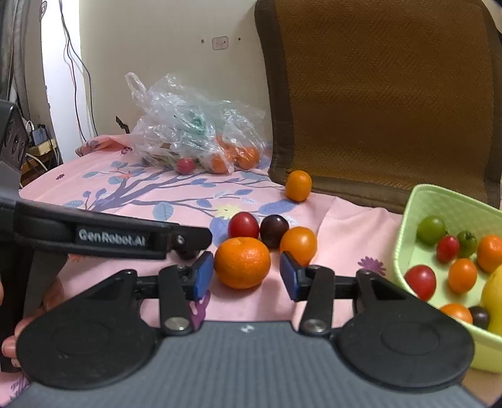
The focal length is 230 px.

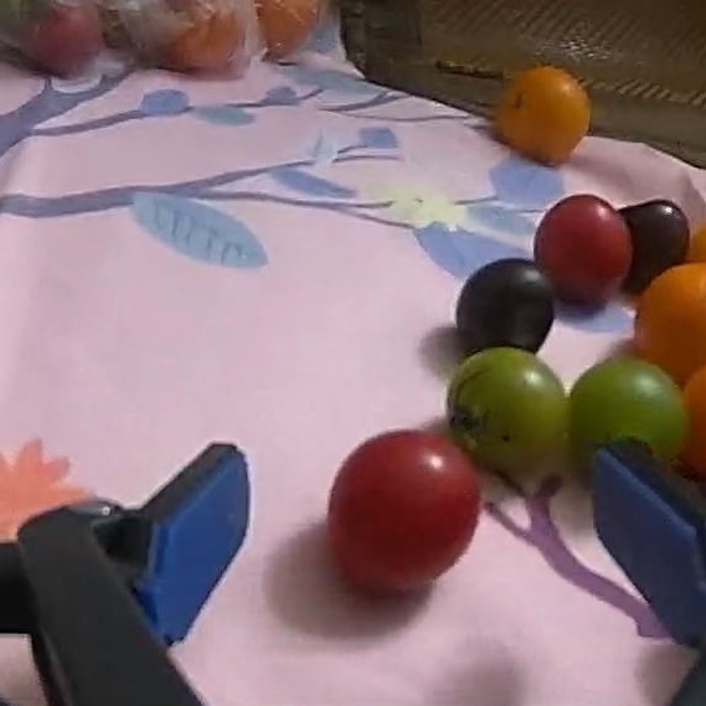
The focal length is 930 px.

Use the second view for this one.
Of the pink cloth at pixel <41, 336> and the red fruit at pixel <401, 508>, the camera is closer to the red fruit.
